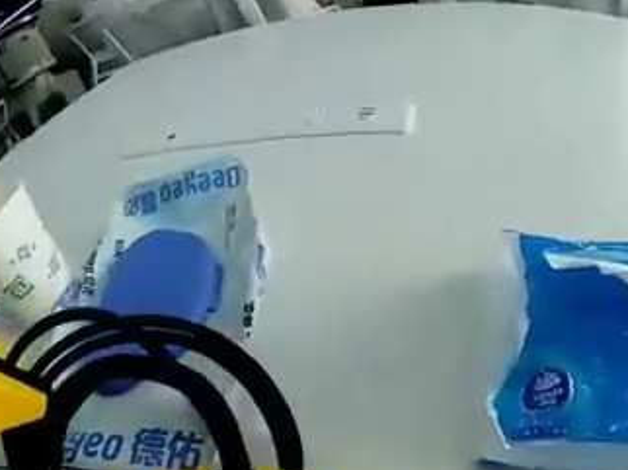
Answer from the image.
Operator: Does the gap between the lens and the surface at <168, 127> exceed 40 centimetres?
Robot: Yes.
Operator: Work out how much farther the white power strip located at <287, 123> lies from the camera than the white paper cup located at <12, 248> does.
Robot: Something like 20.3 centimetres.
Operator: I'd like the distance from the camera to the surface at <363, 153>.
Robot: It's about 33.5 centimetres away.
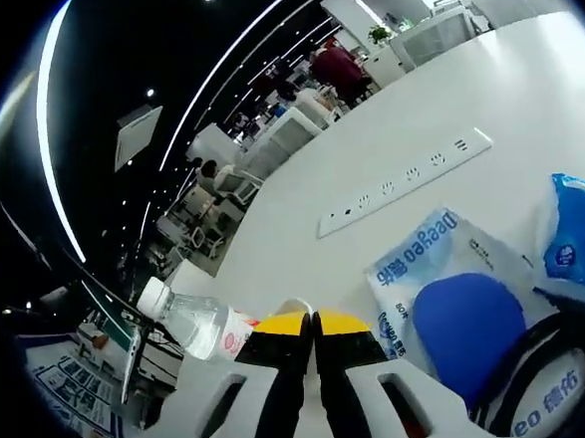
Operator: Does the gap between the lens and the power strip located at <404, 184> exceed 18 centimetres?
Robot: Yes.
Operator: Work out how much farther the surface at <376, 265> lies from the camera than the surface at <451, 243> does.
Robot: Something like 5.5 centimetres.
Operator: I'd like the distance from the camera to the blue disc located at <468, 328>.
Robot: It's about 9.8 centimetres away.
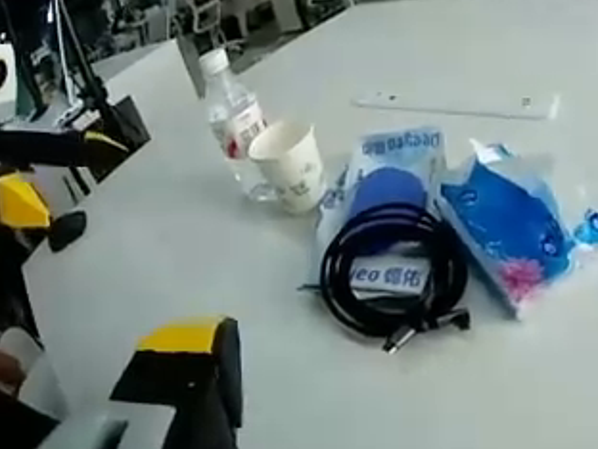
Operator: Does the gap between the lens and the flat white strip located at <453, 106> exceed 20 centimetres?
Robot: Yes.
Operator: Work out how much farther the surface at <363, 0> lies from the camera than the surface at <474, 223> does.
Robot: Something like 90.6 centimetres.
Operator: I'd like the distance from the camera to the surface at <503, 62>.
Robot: It's about 55.8 centimetres away.
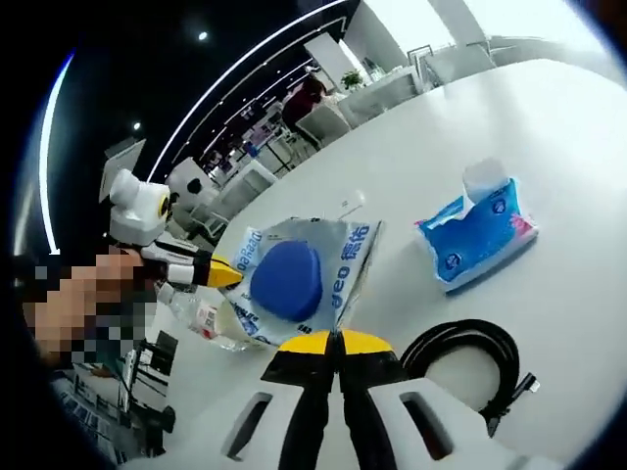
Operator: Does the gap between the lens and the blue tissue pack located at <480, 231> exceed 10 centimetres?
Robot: Yes.
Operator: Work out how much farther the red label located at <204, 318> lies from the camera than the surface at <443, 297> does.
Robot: Something like 7.8 centimetres.
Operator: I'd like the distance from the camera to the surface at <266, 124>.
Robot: It's about 348.6 centimetres away.
